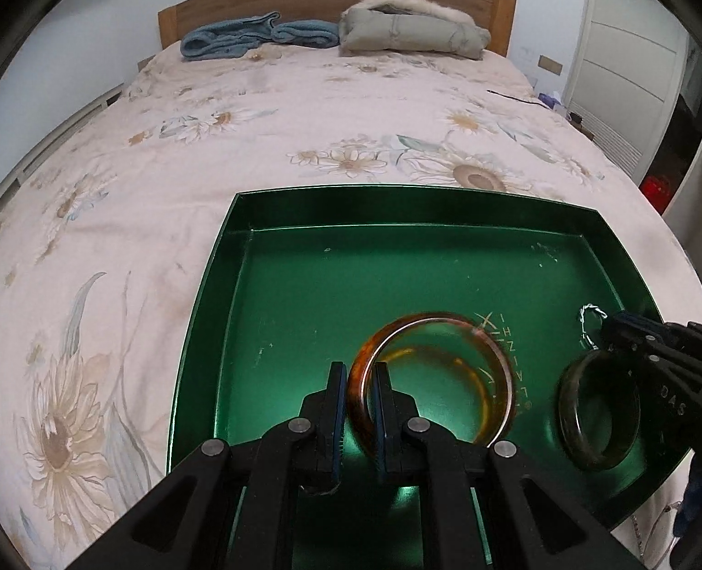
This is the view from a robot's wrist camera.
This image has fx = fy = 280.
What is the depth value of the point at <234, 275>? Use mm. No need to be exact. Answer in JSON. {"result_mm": 158}
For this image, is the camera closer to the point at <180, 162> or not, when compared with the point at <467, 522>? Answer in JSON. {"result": false}
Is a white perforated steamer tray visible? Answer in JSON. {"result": false}
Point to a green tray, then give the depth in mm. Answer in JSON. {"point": [224, 269], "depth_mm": 145}
